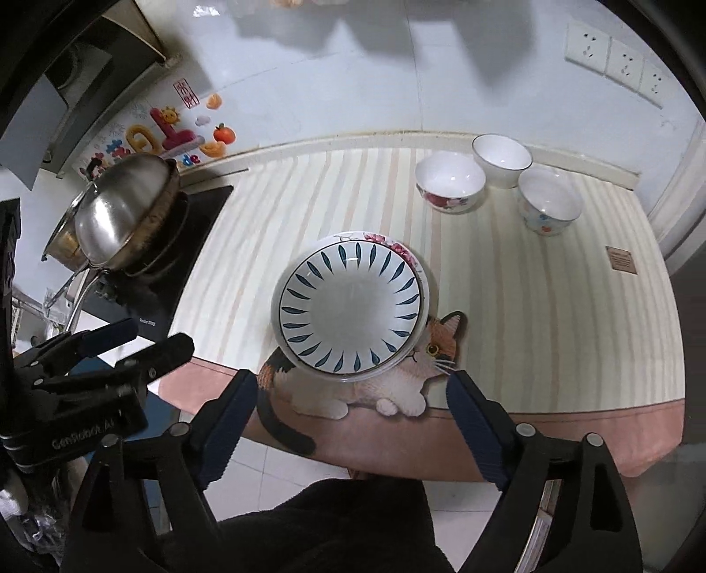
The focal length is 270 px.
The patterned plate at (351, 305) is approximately 0.20 metres in width.
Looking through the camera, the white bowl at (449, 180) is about 0.43 metres away.
